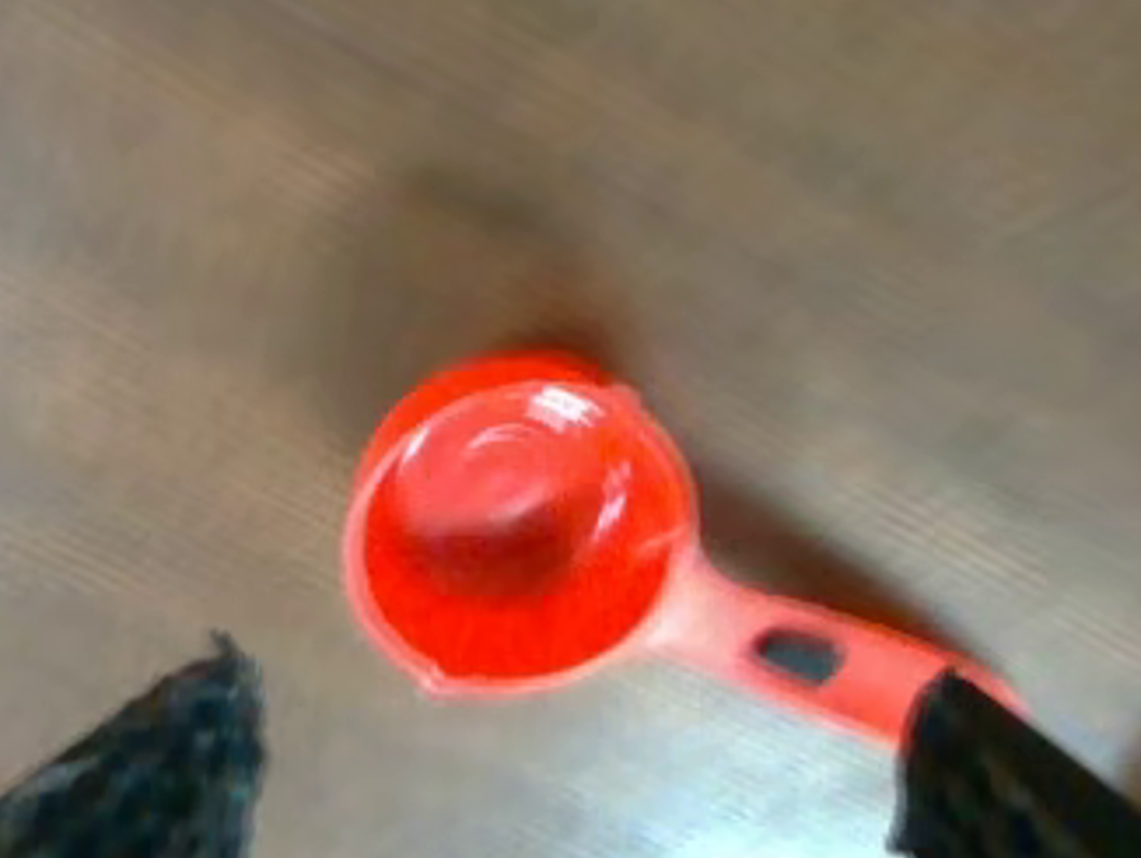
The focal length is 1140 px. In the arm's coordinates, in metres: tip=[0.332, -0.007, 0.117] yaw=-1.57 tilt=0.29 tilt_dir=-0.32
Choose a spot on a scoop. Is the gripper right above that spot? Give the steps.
Scoop: at (533, 576)
Going straight down, the gripper lands at: (534, 402)
Offset right in the image ≈ 0.000 m
Offset up in the image ≈ -0.037 m
Image right, in the arm's axes = (cos(yaw), sin(yaw)) = (cos(-1.57), sin(-1.57)) = (0.001, -1.000)
Image up, in the arm's axes = (-sin(yaw), cos(yaw)) = (1.000, 0.001)
Move = offset right × image right + offset up × image up = 0.000 × (0.001, -1.000) + (-0.037) × (1.000, 0.001) = (-0.037, 0.000) m
Goal = tip + move = (0.332, -0.007) + (-0.037, 0.000) = (0.295, -0.007) m
Distance to move = √((-0.037)² + 0.000²) = 0.037 m
Lined up (within 0.02 m)? 0.037 ≥ 0.02, so no
